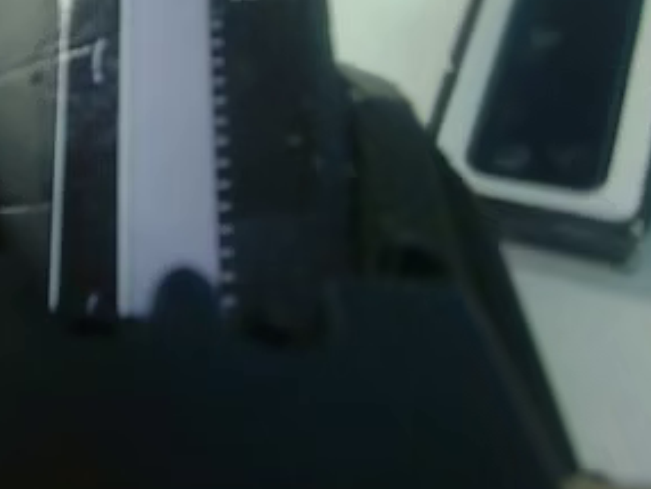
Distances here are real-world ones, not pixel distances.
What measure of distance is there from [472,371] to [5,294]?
37 mm

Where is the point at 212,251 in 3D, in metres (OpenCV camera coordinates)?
(-0.014, 0.001, 0.086)

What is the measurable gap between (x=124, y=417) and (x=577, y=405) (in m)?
0.139

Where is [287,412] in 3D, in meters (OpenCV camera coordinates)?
(-0.003, 0.012, 0.052)

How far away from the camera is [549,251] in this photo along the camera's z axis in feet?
0.602

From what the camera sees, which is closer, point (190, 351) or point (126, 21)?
point (190, 351)

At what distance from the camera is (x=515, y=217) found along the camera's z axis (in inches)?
6.87

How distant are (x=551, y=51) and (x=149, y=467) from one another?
0.537 feet

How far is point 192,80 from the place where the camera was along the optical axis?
3.59 inches

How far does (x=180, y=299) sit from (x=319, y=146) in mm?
27

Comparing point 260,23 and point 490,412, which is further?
point 260,23

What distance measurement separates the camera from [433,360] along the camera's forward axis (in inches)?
2.31

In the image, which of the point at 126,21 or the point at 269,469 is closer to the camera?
the point at 269,469

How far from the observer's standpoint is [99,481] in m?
0.044

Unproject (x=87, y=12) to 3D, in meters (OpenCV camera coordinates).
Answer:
(-0.034, -0.034, 0.091)

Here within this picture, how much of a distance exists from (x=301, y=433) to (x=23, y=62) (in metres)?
0.068

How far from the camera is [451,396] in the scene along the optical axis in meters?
0.057

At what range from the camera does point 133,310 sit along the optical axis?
0.272 feet

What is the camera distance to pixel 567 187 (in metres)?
0.165

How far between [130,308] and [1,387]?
1.45 inches

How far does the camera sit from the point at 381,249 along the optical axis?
3.12 inches
